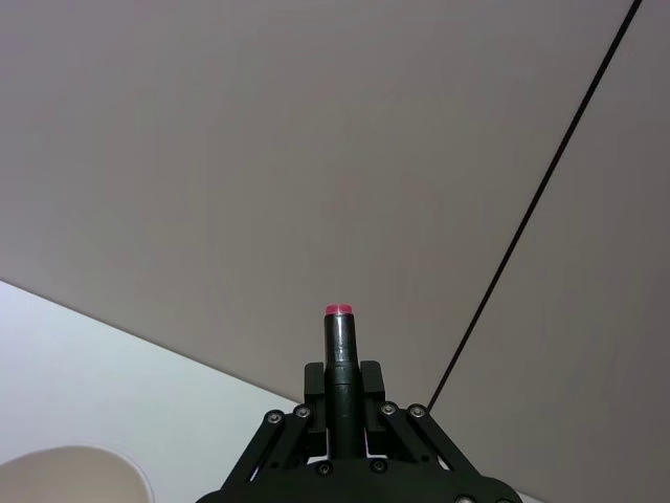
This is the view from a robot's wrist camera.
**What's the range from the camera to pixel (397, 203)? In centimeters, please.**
~31.3 cm

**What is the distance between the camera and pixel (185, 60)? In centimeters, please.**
~31.1 cm

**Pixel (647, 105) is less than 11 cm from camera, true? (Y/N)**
N

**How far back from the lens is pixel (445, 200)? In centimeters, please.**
~30.2 cm

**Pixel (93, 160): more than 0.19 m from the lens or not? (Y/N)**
Y

